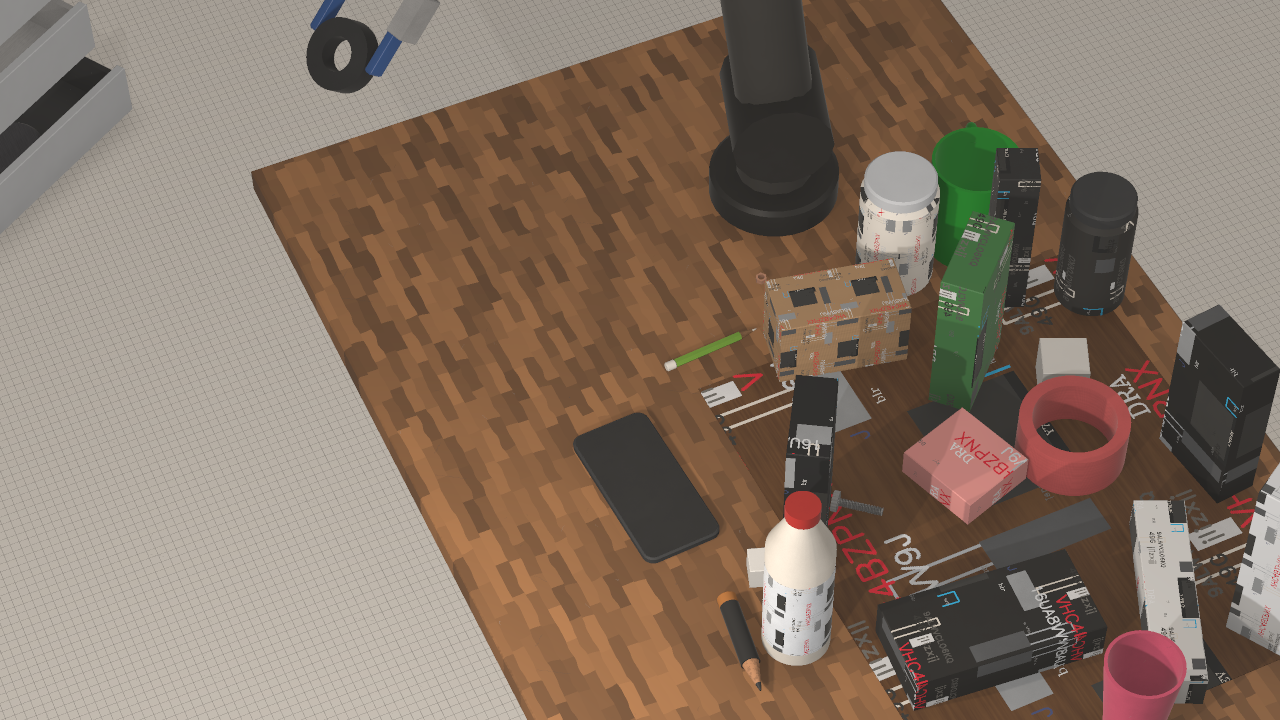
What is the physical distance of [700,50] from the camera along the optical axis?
3.090 m

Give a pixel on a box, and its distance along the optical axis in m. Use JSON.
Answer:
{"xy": [990, 629], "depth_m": 2.589}

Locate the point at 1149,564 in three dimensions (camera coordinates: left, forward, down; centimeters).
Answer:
(-43.9, 263.6, 17.6)

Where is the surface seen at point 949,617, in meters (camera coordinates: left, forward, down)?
(-0.263, 2.597, 0.219)

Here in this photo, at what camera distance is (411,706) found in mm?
3357

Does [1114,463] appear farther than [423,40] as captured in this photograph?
No

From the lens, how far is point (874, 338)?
2796 millimetres

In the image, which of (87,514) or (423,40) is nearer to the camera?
(87,514)

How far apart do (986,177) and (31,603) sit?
1233 millimetres

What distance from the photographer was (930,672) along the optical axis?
2562 mm

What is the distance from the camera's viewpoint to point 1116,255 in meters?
2.792

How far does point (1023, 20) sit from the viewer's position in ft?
13.217

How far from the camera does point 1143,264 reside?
3.756 m

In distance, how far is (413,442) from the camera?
2775 millimetres

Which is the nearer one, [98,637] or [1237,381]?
[1237,381]

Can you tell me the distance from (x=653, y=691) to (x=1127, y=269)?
61.5 cm

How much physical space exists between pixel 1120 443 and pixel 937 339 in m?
0.186

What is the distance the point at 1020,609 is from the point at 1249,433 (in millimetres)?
260
